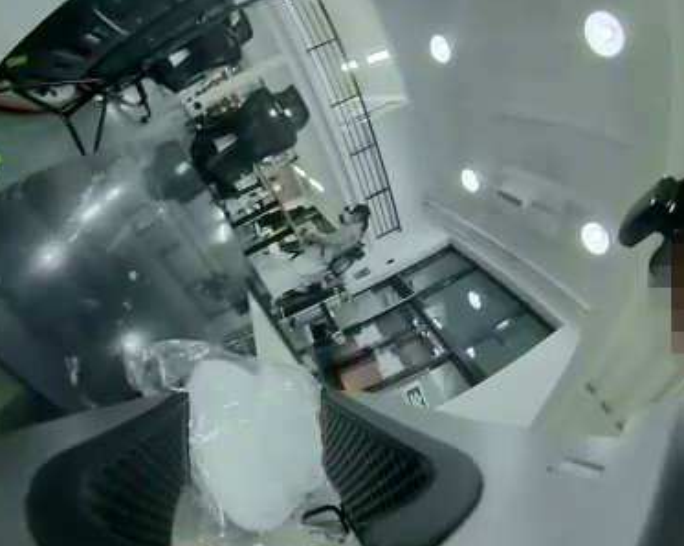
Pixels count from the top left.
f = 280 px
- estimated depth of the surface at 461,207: 7.10 m
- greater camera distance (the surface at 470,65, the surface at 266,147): The surface at 470,65
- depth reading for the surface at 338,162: 6.25 m
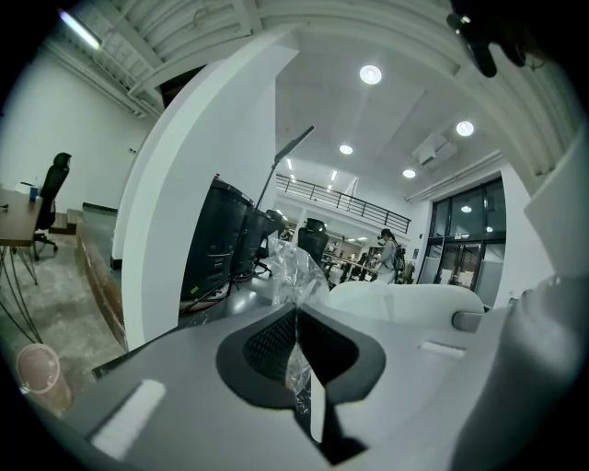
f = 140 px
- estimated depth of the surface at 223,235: 1.02 m
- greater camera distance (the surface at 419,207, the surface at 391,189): The surface at 391,189
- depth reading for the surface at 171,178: 0.38 m
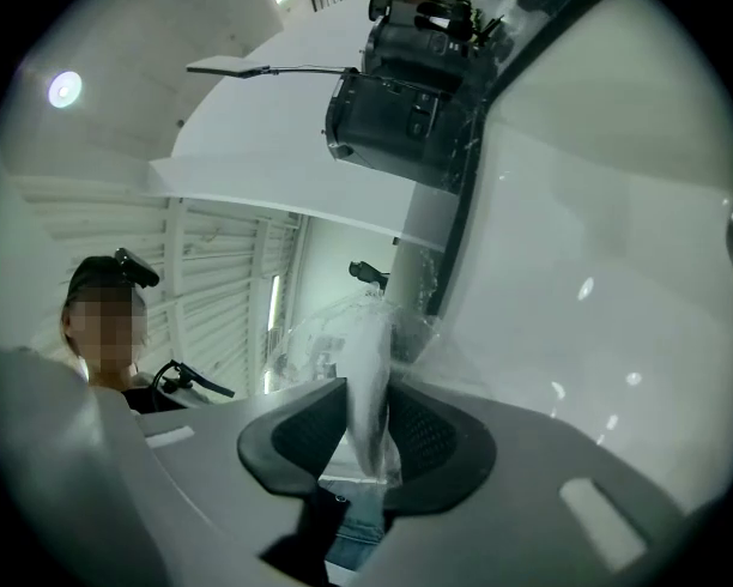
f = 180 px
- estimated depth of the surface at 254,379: 3.59 m
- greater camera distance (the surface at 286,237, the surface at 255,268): The surface at 286,237
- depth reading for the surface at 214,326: 2.24 m
